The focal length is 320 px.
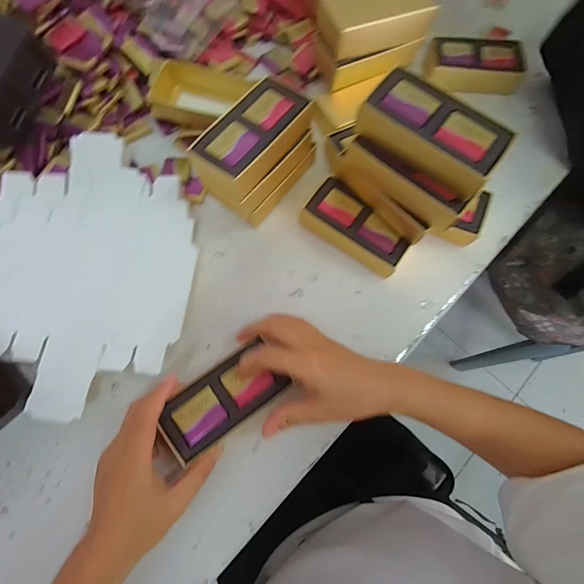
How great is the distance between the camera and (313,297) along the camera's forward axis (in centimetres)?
33.8

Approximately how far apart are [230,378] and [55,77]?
389mm

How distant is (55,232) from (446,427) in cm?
41.0

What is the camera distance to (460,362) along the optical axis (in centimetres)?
97.4

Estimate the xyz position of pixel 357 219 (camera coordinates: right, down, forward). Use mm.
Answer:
(68, -75, 327)

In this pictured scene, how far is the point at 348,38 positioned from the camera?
1.062 feet

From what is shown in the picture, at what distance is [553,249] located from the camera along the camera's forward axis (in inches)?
21.24

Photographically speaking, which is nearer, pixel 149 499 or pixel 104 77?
pixel 149 499

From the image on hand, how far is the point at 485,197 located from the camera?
334 mm

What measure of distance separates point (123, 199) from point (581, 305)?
0.70 meters

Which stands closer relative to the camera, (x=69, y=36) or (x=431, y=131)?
(x=431, y=131)

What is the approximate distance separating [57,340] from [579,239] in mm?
737

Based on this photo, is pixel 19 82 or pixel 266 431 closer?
pixel 266 431

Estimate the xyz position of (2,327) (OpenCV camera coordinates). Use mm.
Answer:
(-271, 33, 295)

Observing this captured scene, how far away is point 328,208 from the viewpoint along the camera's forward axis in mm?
332

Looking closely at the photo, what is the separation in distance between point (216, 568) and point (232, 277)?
10.24 inches

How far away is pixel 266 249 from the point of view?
13.83 inches

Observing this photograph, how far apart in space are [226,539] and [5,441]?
22.2 cm

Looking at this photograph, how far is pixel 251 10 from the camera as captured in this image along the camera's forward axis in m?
0.41

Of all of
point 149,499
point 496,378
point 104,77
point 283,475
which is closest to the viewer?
point 149,499

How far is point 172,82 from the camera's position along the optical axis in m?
0.39

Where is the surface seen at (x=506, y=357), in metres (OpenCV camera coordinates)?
(0.557, 0.169, 0.816)

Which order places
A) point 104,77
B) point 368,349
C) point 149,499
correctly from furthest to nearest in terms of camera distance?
point 104,77
point 368,349
point 149,499
